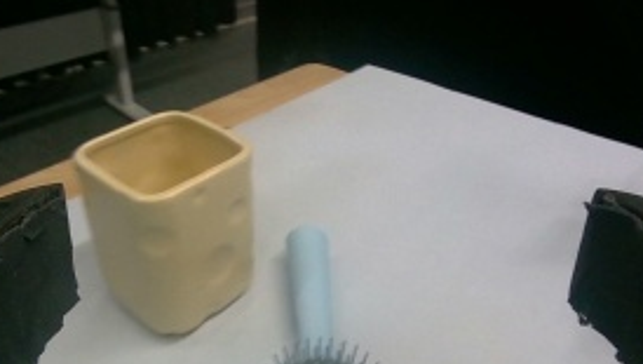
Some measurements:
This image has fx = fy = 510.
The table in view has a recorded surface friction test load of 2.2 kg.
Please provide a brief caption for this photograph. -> A cup and a brush on a table
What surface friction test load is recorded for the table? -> The recorded surface friction test load for the table is 2.2 kg.
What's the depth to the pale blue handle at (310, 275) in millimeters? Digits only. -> 337
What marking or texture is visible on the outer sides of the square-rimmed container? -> Shallow round dimples
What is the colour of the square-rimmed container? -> Pale yellow
